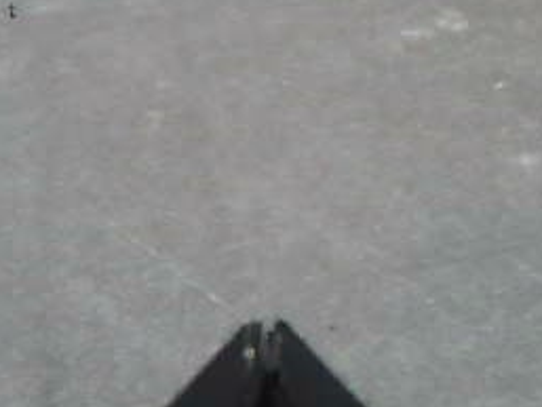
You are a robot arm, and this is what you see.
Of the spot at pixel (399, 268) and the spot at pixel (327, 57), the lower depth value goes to the spot at pixel (399, 268).
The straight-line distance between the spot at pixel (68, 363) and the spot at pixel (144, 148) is 11.0 cm.
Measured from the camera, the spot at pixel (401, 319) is 28.9 cm away.
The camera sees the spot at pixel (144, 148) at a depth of 36.7 cm.
